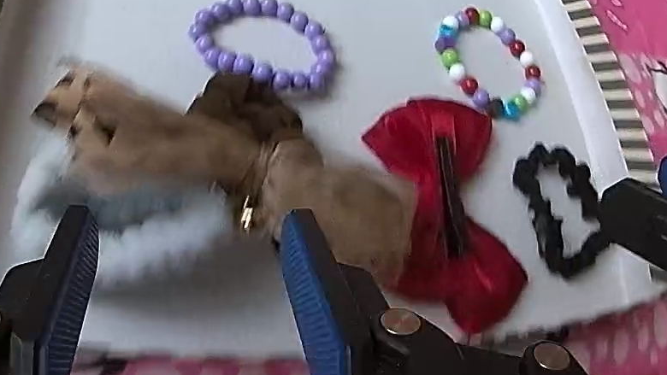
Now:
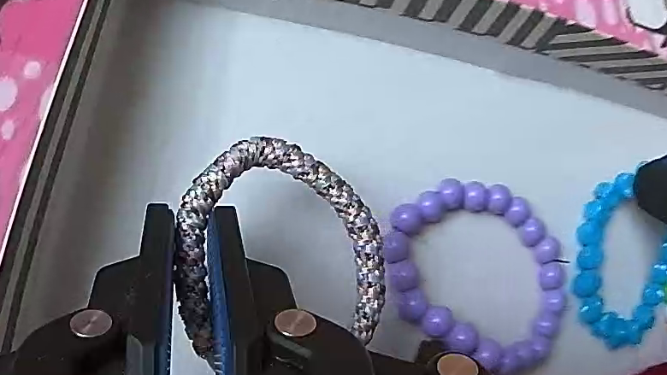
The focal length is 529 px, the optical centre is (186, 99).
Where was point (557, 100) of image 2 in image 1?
out of view
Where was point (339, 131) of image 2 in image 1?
out of view
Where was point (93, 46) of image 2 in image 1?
out of view
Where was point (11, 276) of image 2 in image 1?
out of view
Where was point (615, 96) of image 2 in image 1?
out of view
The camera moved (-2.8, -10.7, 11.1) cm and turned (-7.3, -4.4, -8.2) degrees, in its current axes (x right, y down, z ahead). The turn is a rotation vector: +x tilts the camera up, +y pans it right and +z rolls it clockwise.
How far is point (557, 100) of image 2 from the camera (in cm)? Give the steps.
Match in image 1: out of view, so can't triangulate
Depth by eye ~ 16.5 cm
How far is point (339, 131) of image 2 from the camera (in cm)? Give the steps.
Match in image 1: out of view, so can't triangulate
Depth by eye ~ 16.0 cm
